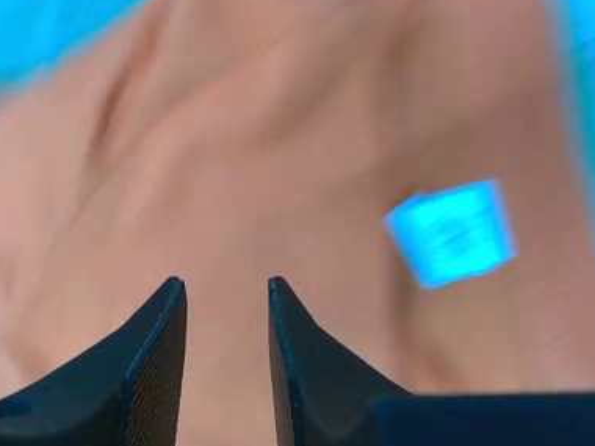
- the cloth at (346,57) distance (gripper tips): 88 millimeters
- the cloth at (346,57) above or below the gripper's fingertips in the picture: above
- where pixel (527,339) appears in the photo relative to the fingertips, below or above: below
